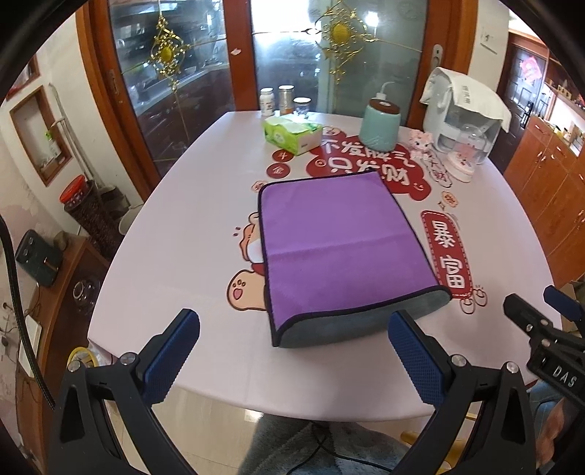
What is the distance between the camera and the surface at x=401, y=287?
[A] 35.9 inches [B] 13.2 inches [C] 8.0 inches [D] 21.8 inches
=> B
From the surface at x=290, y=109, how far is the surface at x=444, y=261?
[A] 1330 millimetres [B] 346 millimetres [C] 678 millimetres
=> C
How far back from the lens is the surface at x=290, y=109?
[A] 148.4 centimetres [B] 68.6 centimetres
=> B
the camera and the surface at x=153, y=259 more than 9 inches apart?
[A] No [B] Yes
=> B
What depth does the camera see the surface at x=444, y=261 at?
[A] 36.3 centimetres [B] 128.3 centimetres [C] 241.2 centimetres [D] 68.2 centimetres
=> A
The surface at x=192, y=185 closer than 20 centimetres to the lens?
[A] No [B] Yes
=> A
